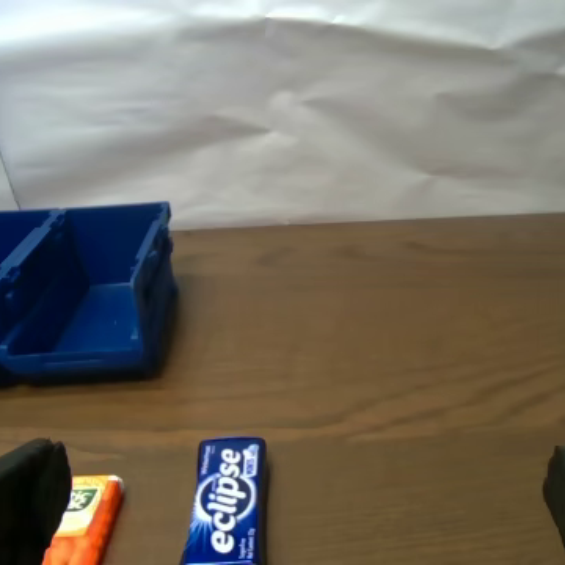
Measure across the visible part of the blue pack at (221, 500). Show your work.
Physical size ≈ 3.6 cm
Opposite edges: (194, 500), (264, 502)
Size in pixels = √((264 − 194)² + (502 − 500)²) = 70 px
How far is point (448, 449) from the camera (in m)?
0.320
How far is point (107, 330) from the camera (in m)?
0.433
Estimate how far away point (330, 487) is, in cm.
29.7
